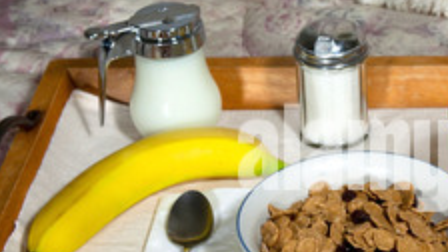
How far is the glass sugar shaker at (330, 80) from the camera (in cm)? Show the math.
Edge pixels: (331, 12), (333, 148)
Physical size ≈ 14.7 cm
Size in the image = √((333 − 331)² + (148 − 12)²) = 136 px
Focal length ≈ 930 px
Depth = focal length × physical size / size in the image = 930 × 14.7 / 136 = 100.5 cm
